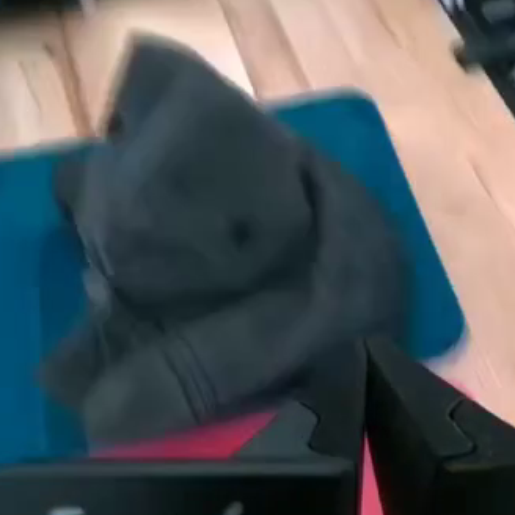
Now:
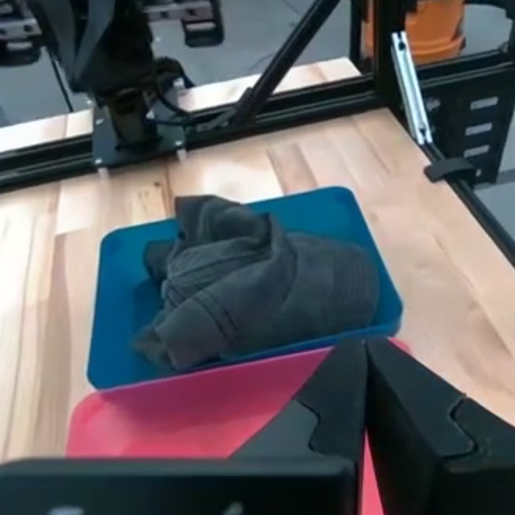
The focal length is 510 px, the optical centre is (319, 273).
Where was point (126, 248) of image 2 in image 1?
[3, 191]
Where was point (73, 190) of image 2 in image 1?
out of view
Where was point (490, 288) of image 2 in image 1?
out of view
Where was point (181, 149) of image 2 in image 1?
out of view
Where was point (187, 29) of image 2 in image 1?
out of view
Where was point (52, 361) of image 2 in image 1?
out of view
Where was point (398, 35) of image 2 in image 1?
out of view
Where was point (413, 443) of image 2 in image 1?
on the gripper
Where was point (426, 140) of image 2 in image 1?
out of view
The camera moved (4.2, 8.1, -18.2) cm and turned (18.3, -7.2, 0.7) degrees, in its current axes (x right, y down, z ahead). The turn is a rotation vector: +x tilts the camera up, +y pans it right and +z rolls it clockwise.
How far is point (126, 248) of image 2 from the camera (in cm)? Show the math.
Same point in image 1: (3, 191)
Lens distortion: small
Without the rotation = (3, 191) rotated by (-18.3, 7.2, -0.7) degrees = (86, 359)
Shift in y = 359 − 248 = 111 px
Pixels from centre = 359 − 273 = 86 px
Depth = (focal length × move down − pixels from centre × move ahead) / shift = (510 × 8.1 − 86 × (-18.2)) / 111 = (4131 − (-1565.2)) / 111 = 5696.2 / 111 = 51.3 cm
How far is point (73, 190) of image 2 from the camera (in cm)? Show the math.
Same point in image 1: out of view, so can't triangulate
Depth ≈ 69.0 cm
